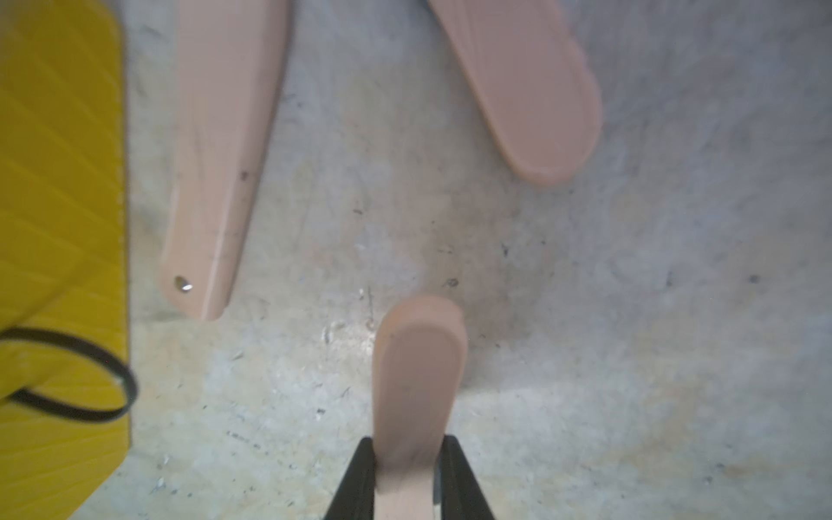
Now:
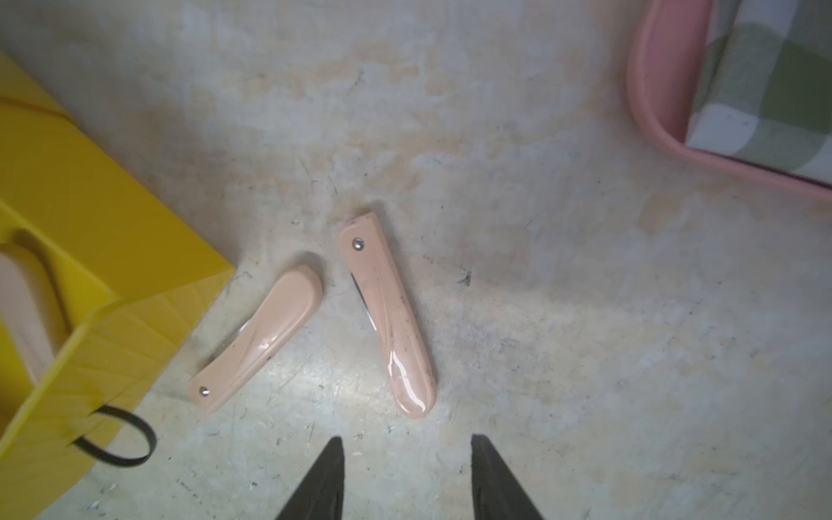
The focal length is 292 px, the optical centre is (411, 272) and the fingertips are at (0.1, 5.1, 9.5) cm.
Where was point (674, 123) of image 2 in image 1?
out of view
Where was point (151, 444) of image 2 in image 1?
[129, 384]
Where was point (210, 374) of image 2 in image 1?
[176, 252]
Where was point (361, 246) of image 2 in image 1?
out of view
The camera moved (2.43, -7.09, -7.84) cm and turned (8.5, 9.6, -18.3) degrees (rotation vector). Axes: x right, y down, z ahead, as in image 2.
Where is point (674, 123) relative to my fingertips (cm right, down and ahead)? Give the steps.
In image 1: out of view, so can't triangulate
Estimated depth ~ 12.1 cm
Right of the camera ~ 10.9 cm
Down from the camera ~ -5.8 cm
From the fingertips = (right, down, depth) - fingertips = (10.9, -5.8, 12.1) - (0.1, 5.1, 9.5) = (10.8, -10.9, 2.6) cm
If I closed now, would that point be between the fingertips? no
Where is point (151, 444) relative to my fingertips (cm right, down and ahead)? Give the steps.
In image 1: (129, 384)
Lens distortion: small
Corrected for the turn = (129, 384) rotated by (-8.5, -9.6, 18.3) degrees = (-43, 334)
Parallax in x = -43 - 151 = -194 px
Pixels from centre = -43 - 411 = -454 px
Depth = (focal length * move right - pixels from centre * move ahead) / parallax = (292 * 2.43 - (-454) * (-7.84)) / (-194) = (709.56 - 3559.36) / (-194) = -2849.8 / (-194) = 14.7 cm
Right of the camera ~ -13.1 cm
Down from the camera ~ 8.1 cm
From the fingertips = (right, down, depth) - fingertips = (-13.1, 8.1, 14.7) - (0.1, 5.1, 9.5) = (-13.2, 3.0, 5.2) cm
If I closed now, would that point be between the fingertips? no
